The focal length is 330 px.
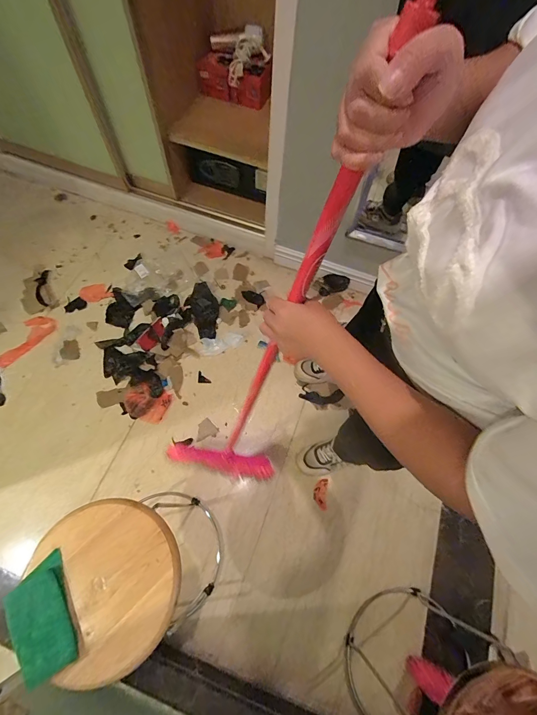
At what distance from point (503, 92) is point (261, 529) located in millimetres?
1079

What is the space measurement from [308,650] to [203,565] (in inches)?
14.37

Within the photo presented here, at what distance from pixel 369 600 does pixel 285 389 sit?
68.9cm

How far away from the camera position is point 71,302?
1.364 metres

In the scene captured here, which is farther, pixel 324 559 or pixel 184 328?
pixel 184 328

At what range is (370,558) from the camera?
3.253 feet

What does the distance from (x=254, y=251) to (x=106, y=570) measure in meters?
1.274

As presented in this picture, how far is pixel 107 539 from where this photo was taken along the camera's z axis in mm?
629

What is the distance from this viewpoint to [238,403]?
3.910ft

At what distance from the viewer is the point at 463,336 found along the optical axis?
9.05 inches

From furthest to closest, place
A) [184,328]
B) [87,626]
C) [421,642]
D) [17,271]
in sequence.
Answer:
[17,271] > [184,328] > [421,642] > [87,626]

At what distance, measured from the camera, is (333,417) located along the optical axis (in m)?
1.180

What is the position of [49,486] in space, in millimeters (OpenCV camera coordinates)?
(-711, 420, 1068)

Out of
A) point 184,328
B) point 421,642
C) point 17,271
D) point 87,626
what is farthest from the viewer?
point 17,271

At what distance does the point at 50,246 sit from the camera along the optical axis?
1.498m

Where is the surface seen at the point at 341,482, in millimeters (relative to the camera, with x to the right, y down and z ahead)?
(241, 414, 1085)

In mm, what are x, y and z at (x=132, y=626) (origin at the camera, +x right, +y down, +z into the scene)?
(-237, 469, 573)

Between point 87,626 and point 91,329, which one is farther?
point 91,329

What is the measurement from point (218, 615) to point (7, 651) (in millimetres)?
587

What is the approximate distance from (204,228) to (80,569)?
1.333 metres

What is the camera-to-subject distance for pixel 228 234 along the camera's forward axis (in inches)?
58.21

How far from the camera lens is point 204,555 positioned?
99.4 centimetres

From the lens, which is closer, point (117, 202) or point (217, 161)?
point (217, 161)
